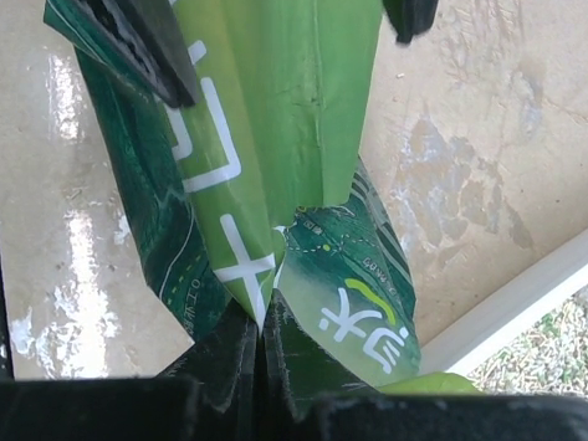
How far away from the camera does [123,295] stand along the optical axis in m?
0.28

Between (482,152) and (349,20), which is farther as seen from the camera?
(482,152)

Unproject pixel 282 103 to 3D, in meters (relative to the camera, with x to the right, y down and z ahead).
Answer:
(-0.004, -0.037, 0.157)

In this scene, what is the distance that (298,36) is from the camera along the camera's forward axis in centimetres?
15.4

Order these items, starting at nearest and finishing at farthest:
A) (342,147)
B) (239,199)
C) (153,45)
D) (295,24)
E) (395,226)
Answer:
(153,45) → (239,199) → (295,24) → (342,147) → (395,226)

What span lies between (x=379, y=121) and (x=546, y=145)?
12.1cm

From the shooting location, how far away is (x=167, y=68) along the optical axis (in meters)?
0.09

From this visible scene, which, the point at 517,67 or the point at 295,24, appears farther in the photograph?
the point at 517,67

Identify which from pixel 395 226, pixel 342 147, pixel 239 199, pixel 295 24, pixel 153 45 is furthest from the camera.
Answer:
pixel 395 226

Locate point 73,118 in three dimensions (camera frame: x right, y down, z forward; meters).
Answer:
(-0.128, -0.059, 0.280)

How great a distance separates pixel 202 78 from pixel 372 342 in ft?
0.35

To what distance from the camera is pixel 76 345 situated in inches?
10.88

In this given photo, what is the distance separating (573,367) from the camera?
1.082ft

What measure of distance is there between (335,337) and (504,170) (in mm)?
228

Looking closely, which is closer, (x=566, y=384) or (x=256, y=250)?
(x=256, y=250)

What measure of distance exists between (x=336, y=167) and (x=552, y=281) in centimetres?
15.6

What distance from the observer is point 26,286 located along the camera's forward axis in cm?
27.1

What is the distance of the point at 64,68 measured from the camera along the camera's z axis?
0.914 ft

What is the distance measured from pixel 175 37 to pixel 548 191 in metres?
0.32

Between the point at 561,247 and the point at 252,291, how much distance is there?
0.923 ft

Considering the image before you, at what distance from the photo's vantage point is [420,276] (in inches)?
12.70

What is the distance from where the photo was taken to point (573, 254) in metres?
0.29

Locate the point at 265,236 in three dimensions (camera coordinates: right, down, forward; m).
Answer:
(-0.007, 0.004, 0.117)
